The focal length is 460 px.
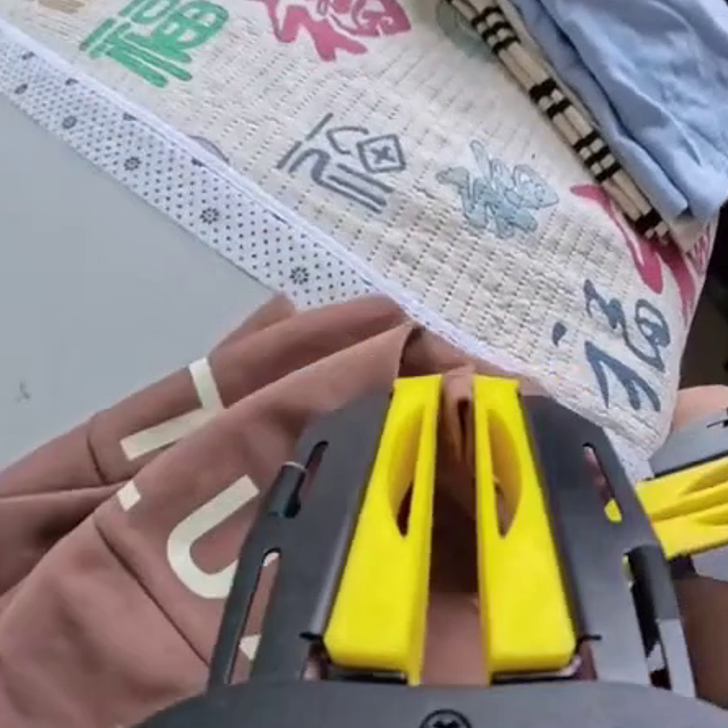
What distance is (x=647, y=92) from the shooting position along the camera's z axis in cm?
32.2

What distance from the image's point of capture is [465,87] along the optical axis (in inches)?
13.15

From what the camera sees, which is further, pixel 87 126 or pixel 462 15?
pixel 462 15

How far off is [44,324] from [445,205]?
0.258 metres

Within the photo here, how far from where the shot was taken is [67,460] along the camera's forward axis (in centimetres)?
18.6

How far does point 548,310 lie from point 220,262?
8.56 inches

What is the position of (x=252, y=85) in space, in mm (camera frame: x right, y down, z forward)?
(-86, -193, 291)

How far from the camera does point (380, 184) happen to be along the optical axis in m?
0.292

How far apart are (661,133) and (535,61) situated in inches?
5.13

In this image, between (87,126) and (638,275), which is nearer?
(87,126)

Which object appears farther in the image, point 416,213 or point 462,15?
point 462,15

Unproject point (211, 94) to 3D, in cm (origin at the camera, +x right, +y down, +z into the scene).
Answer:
(-11.2, -18.3, 28.3)

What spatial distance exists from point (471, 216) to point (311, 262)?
0.118 meters

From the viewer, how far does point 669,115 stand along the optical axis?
31.3 centimetres

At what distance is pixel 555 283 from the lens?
309 mm

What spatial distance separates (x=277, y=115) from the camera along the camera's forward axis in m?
0.289

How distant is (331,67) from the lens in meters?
0.308

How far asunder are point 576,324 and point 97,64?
0.403 metres

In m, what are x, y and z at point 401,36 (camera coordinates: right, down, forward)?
(0.020, -0.275, 0.332)

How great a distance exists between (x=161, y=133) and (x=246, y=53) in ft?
0.312

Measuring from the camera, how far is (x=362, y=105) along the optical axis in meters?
0.306
